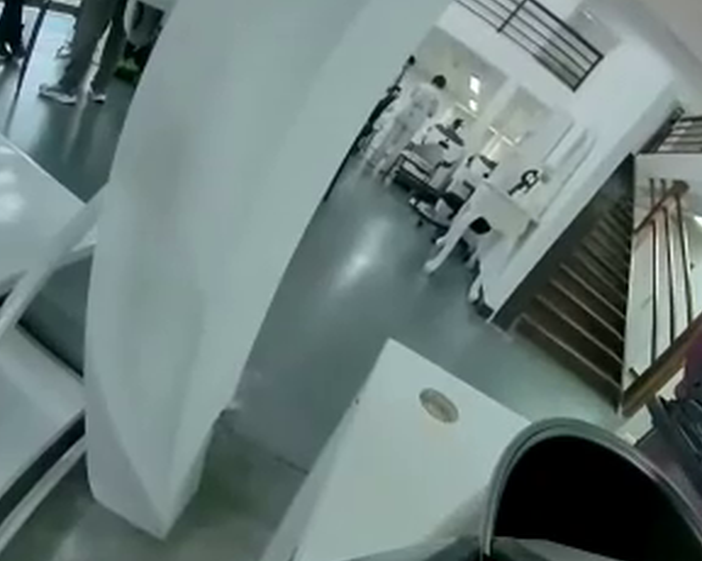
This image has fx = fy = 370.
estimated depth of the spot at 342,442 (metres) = 0.33
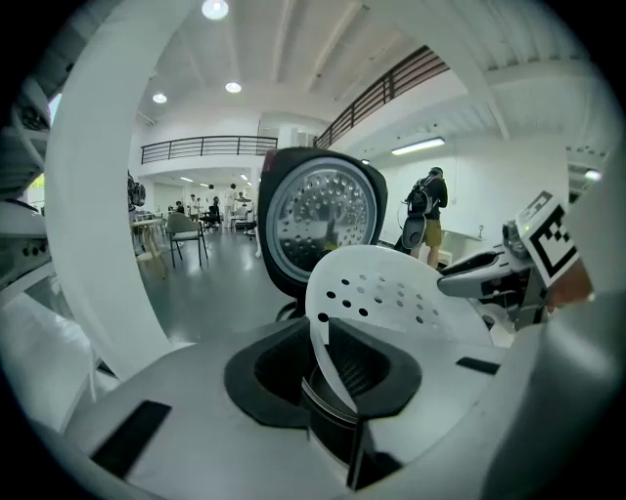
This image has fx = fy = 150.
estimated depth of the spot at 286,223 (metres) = 0.23
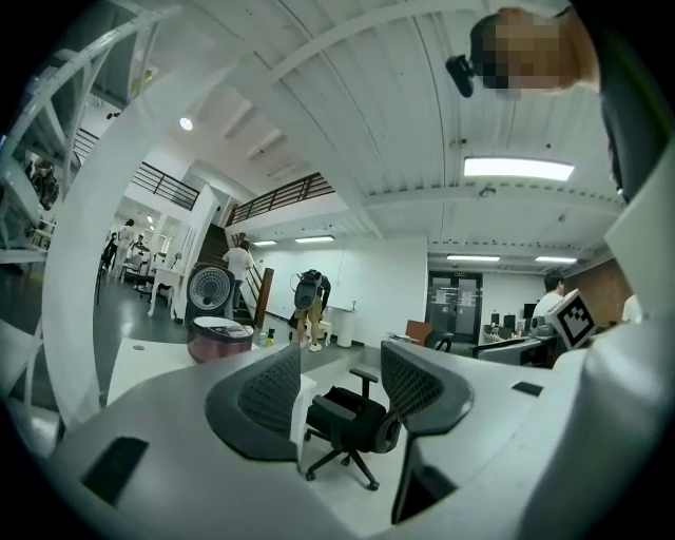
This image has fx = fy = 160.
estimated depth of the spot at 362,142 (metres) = 1.51
